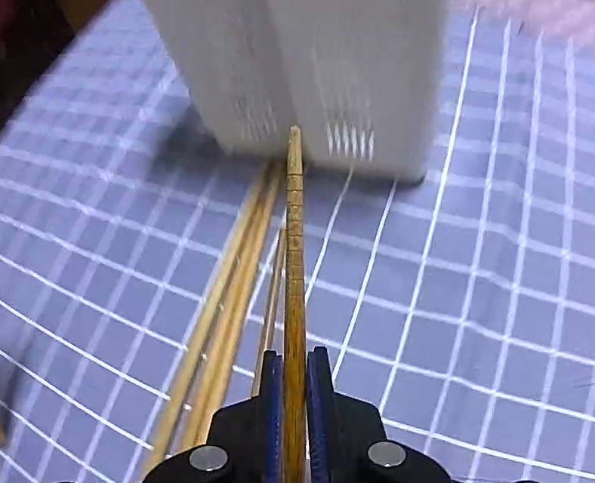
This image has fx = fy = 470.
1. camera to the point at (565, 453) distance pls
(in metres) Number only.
0.174
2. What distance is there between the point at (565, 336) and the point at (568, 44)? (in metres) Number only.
0.234
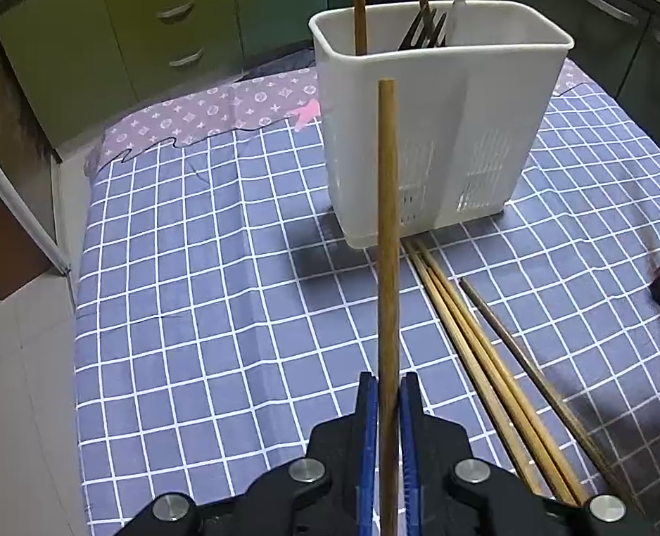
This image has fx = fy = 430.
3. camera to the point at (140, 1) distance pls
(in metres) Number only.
1.239
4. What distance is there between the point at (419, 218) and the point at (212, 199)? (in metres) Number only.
0.174
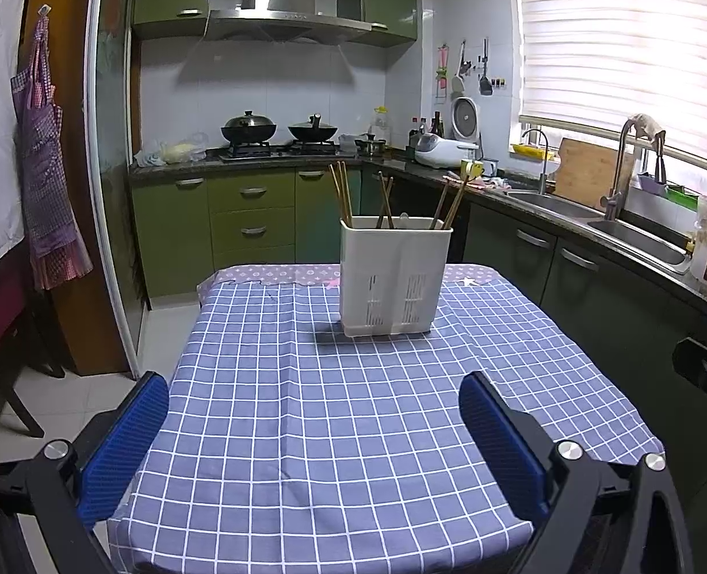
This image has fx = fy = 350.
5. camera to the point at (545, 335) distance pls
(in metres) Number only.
0.529
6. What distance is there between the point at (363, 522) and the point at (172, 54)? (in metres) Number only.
2.453
